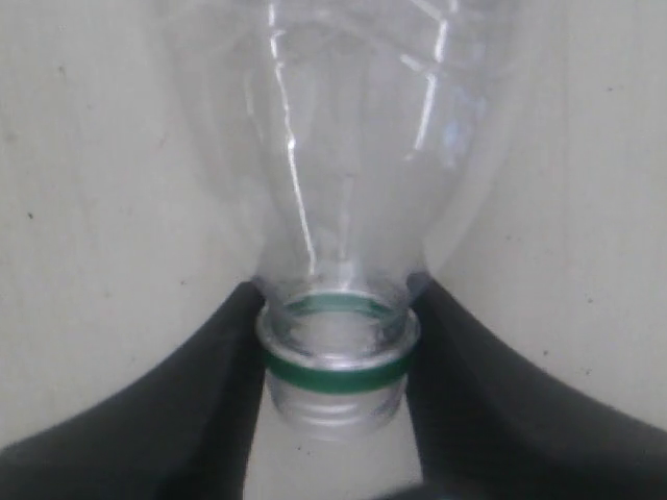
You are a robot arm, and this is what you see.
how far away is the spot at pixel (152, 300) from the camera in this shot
Approximately 14.0 cm
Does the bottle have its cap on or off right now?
Cap off
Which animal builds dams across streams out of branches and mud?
The beaver
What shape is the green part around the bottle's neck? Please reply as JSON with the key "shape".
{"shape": "ring"}
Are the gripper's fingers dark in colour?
Yes, the gripper's fingers are black.
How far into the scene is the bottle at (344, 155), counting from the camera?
Approximately 11.6 cm
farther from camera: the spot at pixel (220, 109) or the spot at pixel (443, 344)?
The spot at pixel (220, 109)
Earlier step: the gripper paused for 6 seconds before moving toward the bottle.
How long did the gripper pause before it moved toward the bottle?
It paused for 6 seconds.
